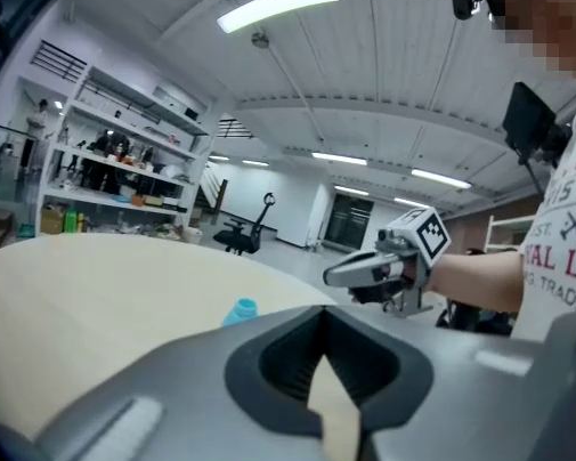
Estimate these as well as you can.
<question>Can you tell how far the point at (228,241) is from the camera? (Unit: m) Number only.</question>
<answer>2.11</answer>
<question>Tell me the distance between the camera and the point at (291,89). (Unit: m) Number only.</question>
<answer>2.24</answer>
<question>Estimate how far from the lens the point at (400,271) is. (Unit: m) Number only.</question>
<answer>0.21</answer>
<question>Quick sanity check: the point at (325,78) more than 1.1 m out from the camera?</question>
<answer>Yes.</answer>
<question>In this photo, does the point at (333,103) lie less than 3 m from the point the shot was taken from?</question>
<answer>Yes.</answer>
